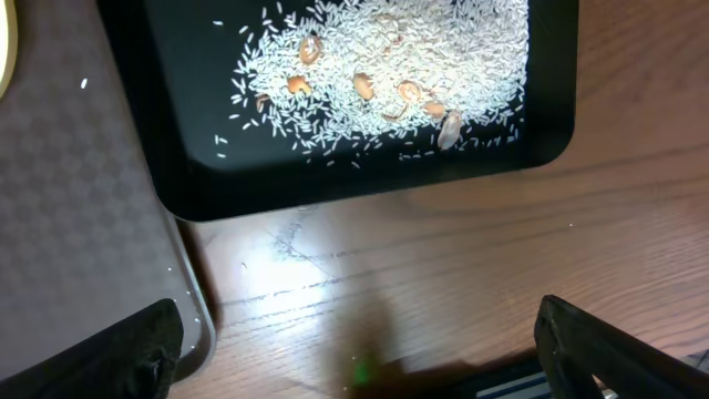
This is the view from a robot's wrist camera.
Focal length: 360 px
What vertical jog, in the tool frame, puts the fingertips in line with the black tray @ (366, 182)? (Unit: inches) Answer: 1 in down
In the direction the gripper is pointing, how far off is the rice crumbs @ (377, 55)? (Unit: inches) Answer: 8 in
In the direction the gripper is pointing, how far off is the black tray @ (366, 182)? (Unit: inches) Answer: 7 in
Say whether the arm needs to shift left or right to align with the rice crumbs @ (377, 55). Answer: Right
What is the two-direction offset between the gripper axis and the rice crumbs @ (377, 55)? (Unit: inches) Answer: 1 in to the right; 2 in up
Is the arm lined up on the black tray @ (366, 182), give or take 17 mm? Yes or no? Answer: No
